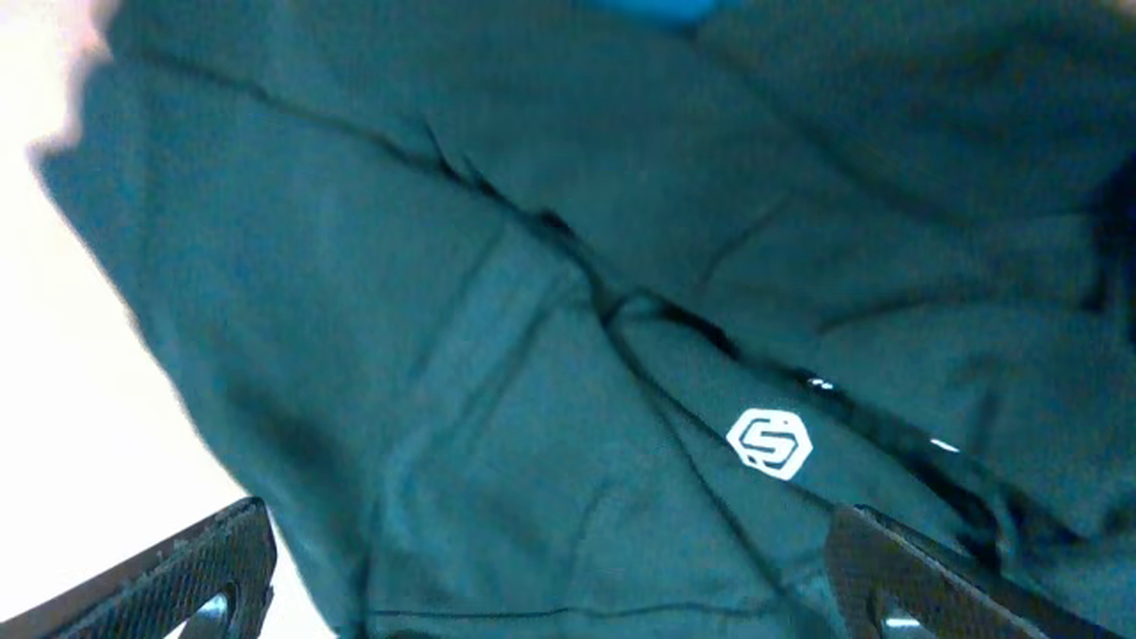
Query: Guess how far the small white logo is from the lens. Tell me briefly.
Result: It's about 17.2 centimetres away.
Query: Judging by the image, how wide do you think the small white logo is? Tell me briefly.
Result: Around 2.2 centimetres across.
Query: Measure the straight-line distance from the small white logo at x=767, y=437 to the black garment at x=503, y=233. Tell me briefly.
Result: Around 11.3 centimetres.
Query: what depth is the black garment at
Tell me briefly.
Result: 21.0 centimetres.
